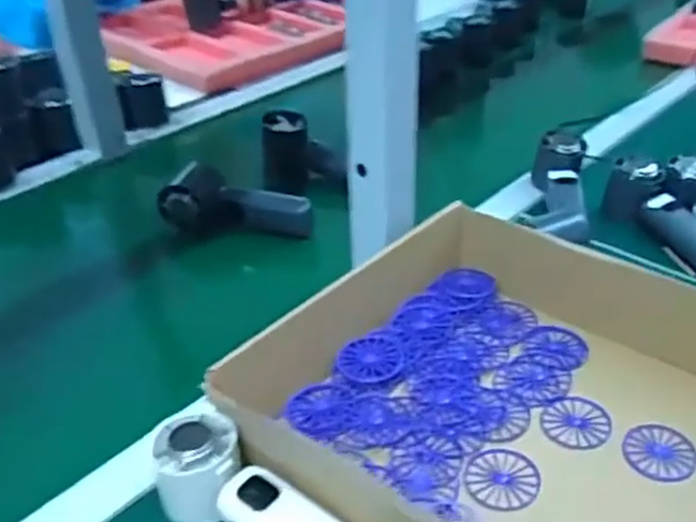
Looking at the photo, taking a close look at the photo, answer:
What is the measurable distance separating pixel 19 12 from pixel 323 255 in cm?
83.3

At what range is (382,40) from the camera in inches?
21.35

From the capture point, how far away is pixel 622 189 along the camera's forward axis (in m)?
0.756

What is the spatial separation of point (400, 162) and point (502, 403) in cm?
20.4

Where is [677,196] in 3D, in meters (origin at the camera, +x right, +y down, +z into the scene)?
(0.335, -0.065, 0.734)

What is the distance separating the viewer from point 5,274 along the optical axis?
3.028 ft

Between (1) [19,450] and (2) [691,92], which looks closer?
(1) [19,450]

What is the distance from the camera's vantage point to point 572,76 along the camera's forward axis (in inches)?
72.98

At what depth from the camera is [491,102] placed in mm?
1880

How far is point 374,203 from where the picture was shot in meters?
0.611

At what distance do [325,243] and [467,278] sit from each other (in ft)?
0.565

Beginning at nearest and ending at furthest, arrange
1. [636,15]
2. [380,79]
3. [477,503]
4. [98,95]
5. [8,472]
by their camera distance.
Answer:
[477,503], [380,79], [8,472], [98,95], [636,15]

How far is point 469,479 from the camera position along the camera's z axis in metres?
0.492

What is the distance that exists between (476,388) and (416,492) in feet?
0.341

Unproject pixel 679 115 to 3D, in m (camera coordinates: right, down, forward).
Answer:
(0.423, -0.185, 0.927)

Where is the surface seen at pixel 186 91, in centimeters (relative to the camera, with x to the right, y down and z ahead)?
(-22.5, -23.7, 110.2)

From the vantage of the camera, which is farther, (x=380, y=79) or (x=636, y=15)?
(x=636, y=15)

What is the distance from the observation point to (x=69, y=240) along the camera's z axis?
974 mm

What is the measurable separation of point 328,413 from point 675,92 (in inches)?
26.06

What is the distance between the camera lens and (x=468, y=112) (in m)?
1.895

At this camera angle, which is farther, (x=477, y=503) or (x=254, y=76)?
(x=254, y=76)

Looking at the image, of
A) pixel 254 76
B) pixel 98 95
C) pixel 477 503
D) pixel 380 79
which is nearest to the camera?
pixel 477 503

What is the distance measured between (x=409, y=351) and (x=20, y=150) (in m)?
0.569
